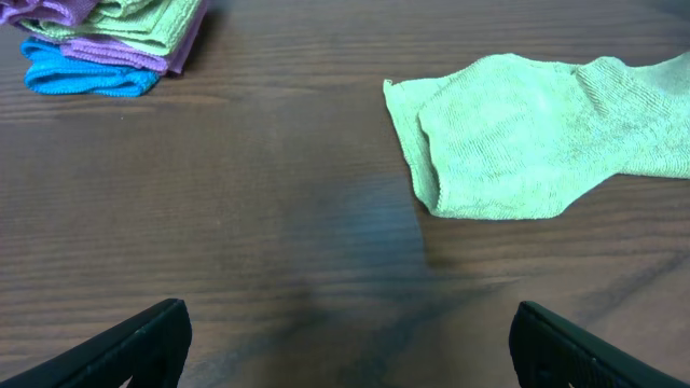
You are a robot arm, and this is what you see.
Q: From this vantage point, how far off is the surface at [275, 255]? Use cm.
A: 20.8cm.
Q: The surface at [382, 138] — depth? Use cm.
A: 26.1cm.
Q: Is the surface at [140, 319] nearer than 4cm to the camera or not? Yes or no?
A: No.
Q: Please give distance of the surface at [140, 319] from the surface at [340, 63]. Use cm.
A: 27.8cm.
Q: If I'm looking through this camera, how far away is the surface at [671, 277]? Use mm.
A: 199mm.
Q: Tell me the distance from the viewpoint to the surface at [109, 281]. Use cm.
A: 19.9cm.
